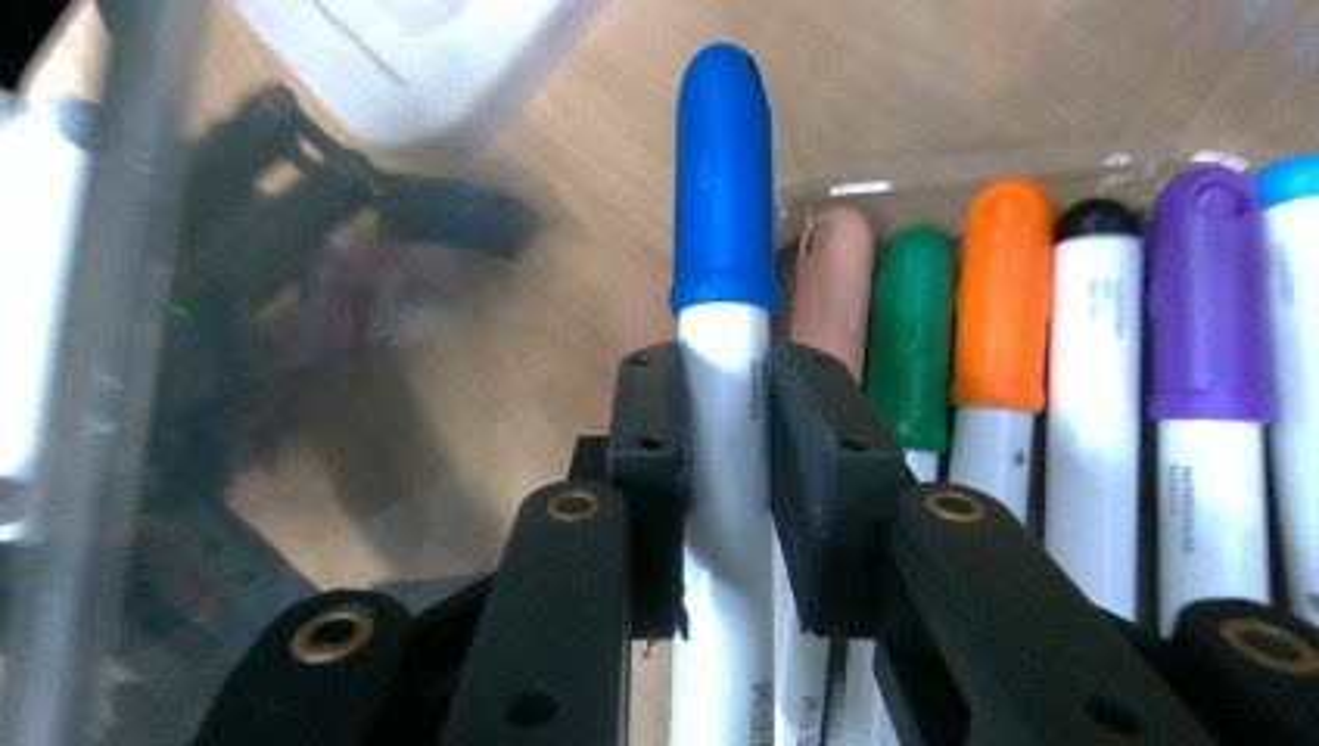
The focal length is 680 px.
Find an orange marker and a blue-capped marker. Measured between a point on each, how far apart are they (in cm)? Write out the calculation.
Orange marker: at (1006, 290), depth ≈ 13.2 cm
Blue-capped marker: at (1292, 216), depth ≈ 12.0 cm
Gap across the image ≈ 4.6 cm
Depth gap = 13.2 - 12.0 = 1.2 cm
Straight-line distance = √(gap across the image² + depth gap²) = √(4.6² + 1.2²) = 4.8 cm
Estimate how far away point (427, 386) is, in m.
0.209
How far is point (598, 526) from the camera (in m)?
0.071
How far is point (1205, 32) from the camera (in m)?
0.143
